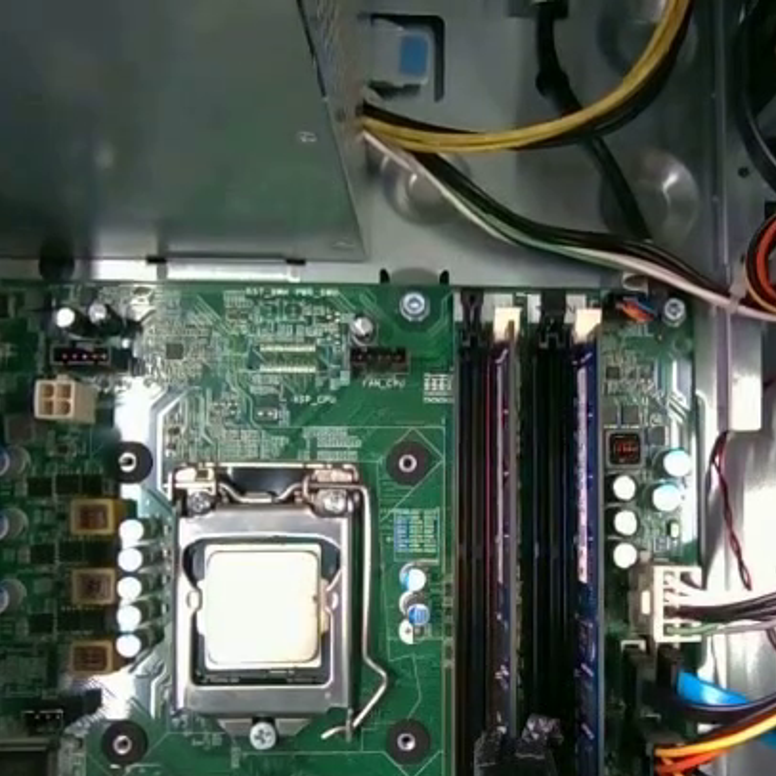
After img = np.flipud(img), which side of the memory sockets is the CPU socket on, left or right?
left

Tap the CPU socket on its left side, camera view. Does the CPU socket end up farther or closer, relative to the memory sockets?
closer

